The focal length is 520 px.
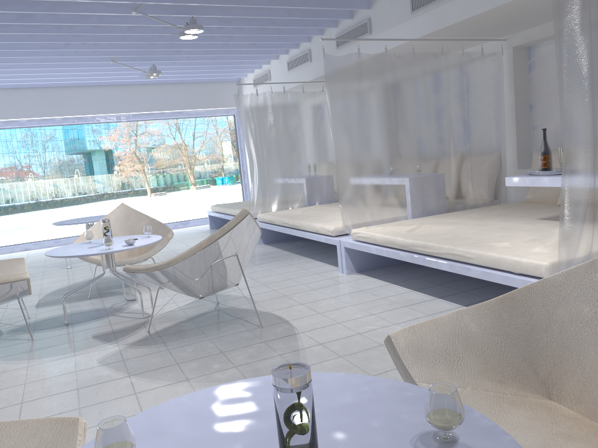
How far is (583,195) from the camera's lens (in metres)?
2.42

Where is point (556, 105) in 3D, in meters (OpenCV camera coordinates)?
(2.42, -1.12, 4.87)

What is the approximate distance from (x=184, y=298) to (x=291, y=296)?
89 cm

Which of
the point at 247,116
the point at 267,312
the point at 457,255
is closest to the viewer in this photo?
the point at 457,255

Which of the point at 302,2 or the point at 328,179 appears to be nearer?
the point at 302,2

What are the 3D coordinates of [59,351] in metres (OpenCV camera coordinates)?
(-1.48, 0.79, 3.19)

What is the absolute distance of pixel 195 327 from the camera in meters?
3.39

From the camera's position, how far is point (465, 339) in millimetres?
1659

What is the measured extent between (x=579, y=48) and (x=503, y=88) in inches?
114

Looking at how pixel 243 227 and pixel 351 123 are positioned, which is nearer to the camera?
pixel 243 227

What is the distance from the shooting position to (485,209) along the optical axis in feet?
15.3

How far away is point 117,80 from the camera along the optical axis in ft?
26.0

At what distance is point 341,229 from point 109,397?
8.54 feet

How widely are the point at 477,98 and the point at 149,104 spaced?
5.53 m

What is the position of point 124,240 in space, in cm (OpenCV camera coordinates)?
(-123, 12, 366)

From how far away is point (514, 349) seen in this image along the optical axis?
5.39ft

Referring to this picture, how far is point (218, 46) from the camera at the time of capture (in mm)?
6424

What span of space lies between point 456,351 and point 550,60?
4210 mm

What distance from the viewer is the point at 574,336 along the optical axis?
1554 mm

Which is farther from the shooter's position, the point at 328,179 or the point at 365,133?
the point at 328,179

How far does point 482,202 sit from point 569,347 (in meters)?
3.70

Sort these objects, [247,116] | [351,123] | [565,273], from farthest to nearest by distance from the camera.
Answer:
[247,116], [351,123], [565,273]

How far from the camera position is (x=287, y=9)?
528 cm
